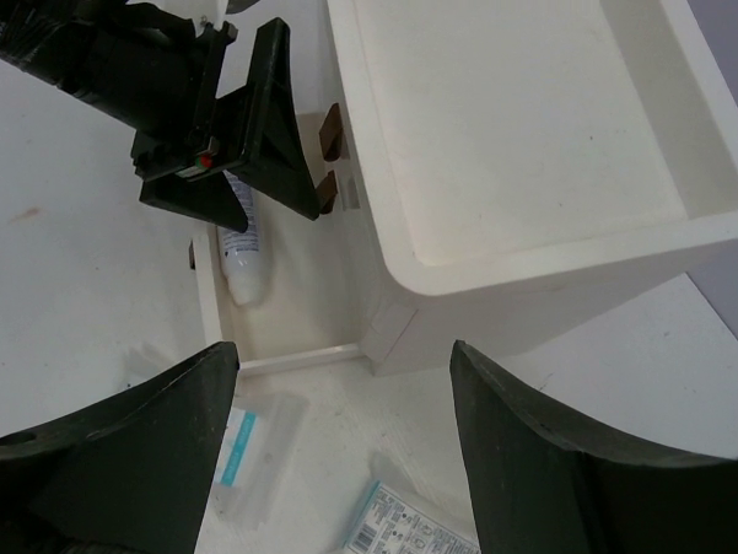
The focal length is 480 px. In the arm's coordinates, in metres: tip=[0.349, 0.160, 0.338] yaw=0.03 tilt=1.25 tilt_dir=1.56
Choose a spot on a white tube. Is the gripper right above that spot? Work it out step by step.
White tube: pixel (238, 248)
Where the gripper would land: (318, 440)
Gap right in the image ≈ -0.079 m
Gap up in the image ≈ 0.162 m
Image right, in the arm's axes = (cos(yaw), sin(yaw)) = (cos(0.03), sin(0.03)) = (1.000, 0.030)
Image up, in the arm's axes = (-sin(yaw), cos(yaw)) = (-0.030, 1.000)
Move = gap right × image right + gap up × image up = -0.079 × (1.000, 0.030) + 0.162 × (-0.030, 1.000) = (-0.084, 0.160) m
Target = tip + move = (0.349, 0.160) + (-0.084, 0.160) = (0.265, 0.320) m
Distance to move = √((-0.084)² + 0.160²) = 0.181 m
Lined up (within 0.02 m)? 0.181 ≥ 0.02, so no
